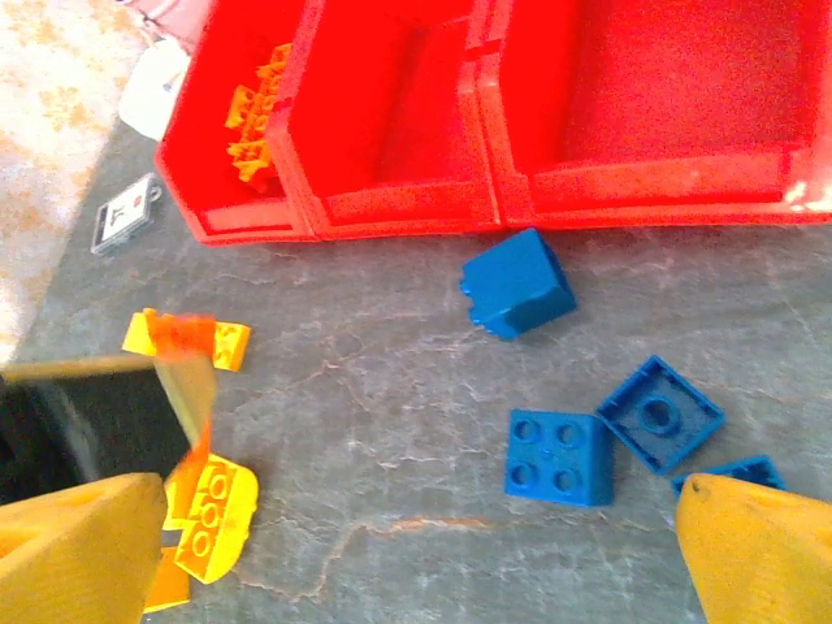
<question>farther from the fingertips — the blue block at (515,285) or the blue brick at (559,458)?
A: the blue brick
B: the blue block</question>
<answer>B</answer>
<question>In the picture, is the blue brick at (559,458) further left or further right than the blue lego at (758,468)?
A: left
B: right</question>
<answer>A</answer>
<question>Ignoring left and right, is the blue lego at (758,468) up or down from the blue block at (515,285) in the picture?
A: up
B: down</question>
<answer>B</answer>
